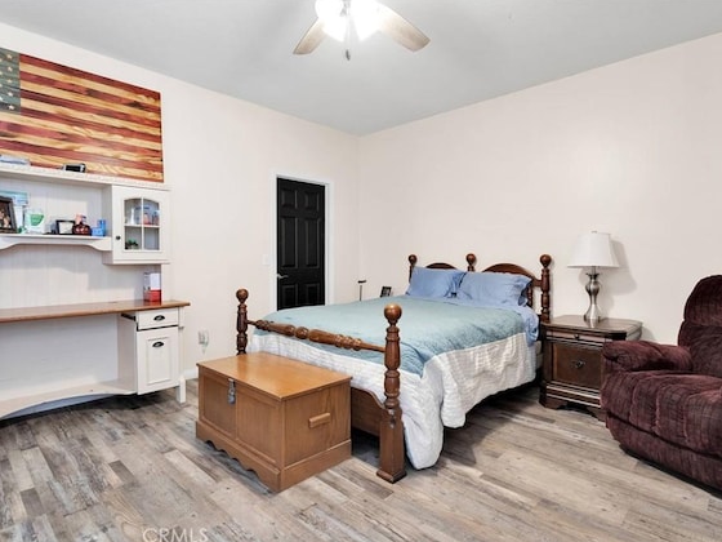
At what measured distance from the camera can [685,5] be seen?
8.62ft

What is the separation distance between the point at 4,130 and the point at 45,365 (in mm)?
1677

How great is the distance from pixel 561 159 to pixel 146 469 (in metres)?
3.82

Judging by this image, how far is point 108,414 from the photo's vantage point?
10.3 ft

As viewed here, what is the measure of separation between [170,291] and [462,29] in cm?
299

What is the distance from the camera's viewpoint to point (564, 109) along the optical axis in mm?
3696

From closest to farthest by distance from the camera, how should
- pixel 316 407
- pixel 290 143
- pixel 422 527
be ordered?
pixel 422 527
pixel 316 407
pixel 290 143

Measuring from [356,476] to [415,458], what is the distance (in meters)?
0.32

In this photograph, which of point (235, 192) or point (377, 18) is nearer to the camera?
point (377, 18)

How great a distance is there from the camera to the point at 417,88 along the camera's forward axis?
394 cm

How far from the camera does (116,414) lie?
3.15 meters

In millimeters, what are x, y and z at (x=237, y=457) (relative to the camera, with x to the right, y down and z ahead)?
(-662, 1004, 2324)

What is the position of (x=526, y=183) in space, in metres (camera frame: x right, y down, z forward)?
(1.55, -0.81, 3.95)

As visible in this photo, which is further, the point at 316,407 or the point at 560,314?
the point at 560,314

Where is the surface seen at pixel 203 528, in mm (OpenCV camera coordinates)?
(-664, 1084, 1820)

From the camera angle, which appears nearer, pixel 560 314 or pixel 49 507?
pixel 49 507

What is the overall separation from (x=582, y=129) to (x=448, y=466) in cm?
295

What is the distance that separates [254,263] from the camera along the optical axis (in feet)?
14.7

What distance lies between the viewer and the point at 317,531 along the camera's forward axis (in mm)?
1792

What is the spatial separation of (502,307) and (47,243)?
338cm

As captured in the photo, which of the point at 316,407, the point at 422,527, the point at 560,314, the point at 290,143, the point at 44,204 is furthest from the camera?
the point at 290,143

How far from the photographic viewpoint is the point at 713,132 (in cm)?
295

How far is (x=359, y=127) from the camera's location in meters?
5.13
